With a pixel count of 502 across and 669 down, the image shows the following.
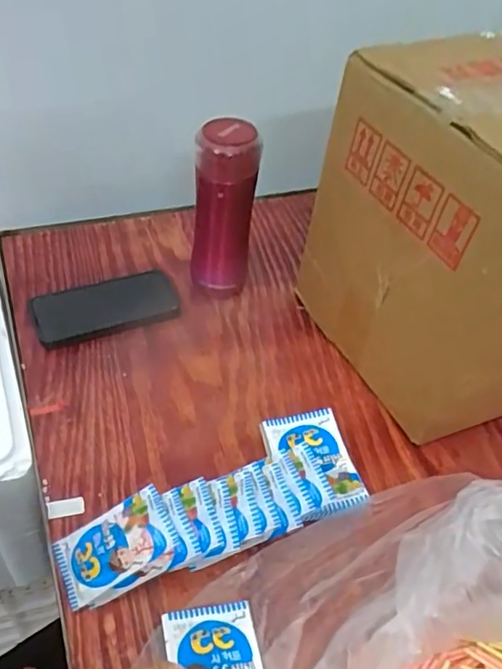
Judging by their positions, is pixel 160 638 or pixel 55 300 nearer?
pixel 160 638

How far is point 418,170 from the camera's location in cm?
50.2

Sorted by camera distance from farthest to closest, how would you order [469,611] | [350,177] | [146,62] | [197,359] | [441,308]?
[146,62], [197,359], [350,177], [441,308], [469,611]

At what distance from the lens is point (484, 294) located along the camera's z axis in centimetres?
47.1

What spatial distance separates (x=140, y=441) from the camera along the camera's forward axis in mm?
554

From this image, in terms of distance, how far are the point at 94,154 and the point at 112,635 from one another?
545mm

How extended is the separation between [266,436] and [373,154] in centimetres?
26.4

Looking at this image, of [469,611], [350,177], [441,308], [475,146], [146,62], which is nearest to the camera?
[469,611]

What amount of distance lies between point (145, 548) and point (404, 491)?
213 millimetres

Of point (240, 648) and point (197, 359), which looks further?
point (197, 359)

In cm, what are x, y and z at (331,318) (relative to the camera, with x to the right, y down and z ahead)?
(8.8, -1.2, 67.9)

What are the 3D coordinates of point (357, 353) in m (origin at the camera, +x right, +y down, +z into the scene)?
(0.111, 0.026, 0.635)

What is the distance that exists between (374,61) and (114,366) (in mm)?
367

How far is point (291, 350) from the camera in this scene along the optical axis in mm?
666

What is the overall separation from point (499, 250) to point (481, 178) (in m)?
0.05

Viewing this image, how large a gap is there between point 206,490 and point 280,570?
0.09 meters

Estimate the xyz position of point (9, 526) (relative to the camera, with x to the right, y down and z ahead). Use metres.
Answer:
(-0.246, 0.195, 0.537)

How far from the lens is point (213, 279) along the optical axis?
0.71m

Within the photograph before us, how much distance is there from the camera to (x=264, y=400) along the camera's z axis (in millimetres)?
610

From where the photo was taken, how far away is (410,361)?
22.16 inches

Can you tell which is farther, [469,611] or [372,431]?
[372,431]

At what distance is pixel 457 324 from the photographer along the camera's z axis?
0.50 metres

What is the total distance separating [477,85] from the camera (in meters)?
0.52
